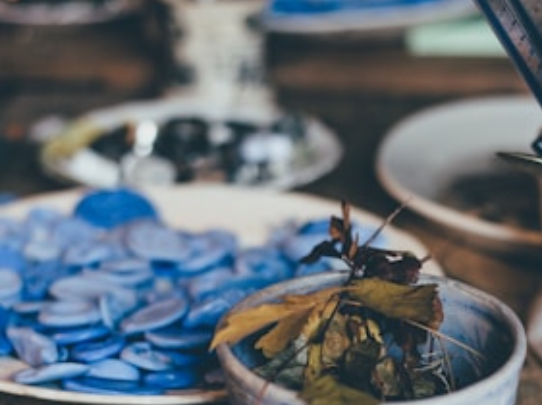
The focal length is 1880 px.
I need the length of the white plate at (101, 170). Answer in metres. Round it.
about 0.2 m

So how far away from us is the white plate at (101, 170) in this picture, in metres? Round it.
about 1.2 m

